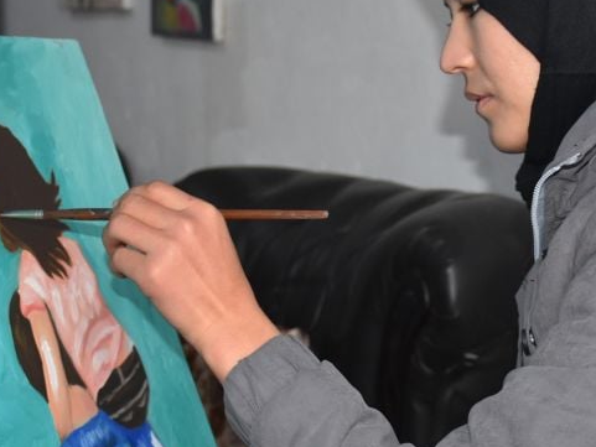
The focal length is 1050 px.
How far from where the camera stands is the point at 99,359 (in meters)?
1.13

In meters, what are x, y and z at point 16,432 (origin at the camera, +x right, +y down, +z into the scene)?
(-0.25, 0.19, 0.96)

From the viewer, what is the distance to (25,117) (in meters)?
1.16

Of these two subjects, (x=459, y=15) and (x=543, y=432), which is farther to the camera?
(x=459, y=15)

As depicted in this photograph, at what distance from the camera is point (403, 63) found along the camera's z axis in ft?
6.70

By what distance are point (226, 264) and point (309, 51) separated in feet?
4.82

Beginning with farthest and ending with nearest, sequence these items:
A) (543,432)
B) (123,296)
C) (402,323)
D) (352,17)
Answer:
(352,17)
(402,323)
(123,296)
(543,432)

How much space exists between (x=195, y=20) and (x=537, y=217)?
1.80 metres

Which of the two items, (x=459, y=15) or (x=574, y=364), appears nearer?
(x=574, y=364)

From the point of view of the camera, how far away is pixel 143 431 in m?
1.15

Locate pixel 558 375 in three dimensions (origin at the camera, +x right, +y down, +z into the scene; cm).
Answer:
(18, 10, 71)

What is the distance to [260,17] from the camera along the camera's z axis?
7.96 feet

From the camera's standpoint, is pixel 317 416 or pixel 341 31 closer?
pixel 317 416

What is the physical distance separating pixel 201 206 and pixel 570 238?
31 cm

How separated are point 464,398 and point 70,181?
63 cm

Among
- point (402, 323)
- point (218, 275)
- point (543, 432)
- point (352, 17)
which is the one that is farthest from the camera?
point (352, 17)

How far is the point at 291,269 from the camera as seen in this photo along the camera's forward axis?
186cm

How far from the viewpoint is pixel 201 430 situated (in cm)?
126

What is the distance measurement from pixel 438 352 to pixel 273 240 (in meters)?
0.54

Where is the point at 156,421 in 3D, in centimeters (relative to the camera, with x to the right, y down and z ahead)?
(-16, 22, 118)

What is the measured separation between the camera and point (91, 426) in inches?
42.4

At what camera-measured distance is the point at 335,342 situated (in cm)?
166

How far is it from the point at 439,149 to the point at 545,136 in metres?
1.04
